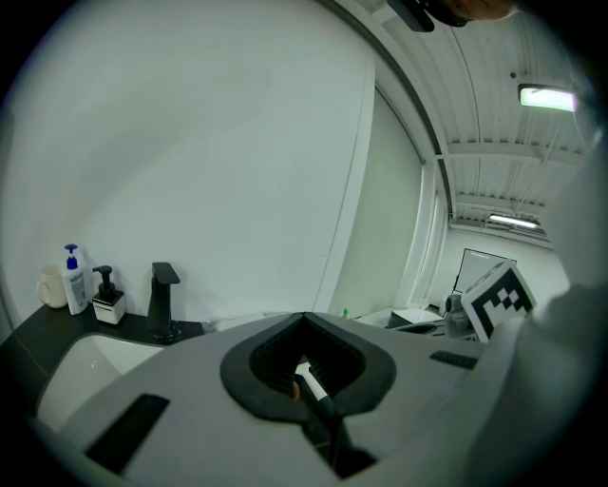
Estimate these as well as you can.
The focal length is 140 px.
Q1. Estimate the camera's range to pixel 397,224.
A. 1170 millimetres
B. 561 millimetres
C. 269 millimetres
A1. A.

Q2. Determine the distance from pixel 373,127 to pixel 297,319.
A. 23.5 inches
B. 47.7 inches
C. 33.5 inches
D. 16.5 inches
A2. B.

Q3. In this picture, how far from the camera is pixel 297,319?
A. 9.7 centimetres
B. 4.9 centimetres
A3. A.

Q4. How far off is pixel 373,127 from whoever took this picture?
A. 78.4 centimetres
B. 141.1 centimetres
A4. A.

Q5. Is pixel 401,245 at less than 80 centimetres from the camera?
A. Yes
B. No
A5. B.

